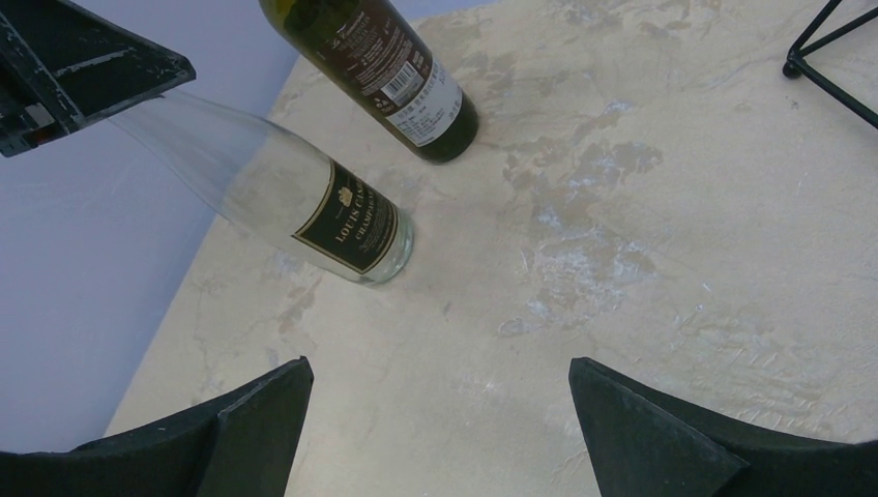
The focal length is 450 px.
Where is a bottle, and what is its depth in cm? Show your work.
Location: (269, 181)
Edges: (238, 224), (290, 133)
Size in pixels = √((290 - 238)² + (224 - 133)²) = 105 px
Physical size ≈ 7.5 cm
Depth = focal length · physical size / size in pixels = 450 · 7.5 / 105 = 32.1 cm
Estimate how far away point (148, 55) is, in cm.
24.6
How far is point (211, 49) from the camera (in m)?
0.652
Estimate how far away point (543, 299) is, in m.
0.323
